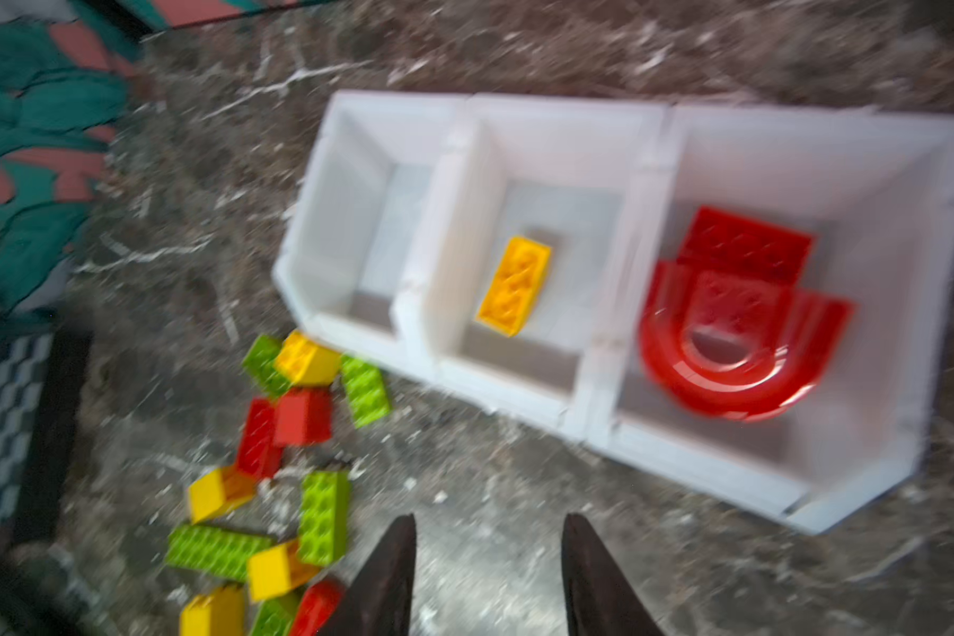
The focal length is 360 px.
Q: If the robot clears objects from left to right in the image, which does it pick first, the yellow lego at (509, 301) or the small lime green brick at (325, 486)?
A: the small lime green brick
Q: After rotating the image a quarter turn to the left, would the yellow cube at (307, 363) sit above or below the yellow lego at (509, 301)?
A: below
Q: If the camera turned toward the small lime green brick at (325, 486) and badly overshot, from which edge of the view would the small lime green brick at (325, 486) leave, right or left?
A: right
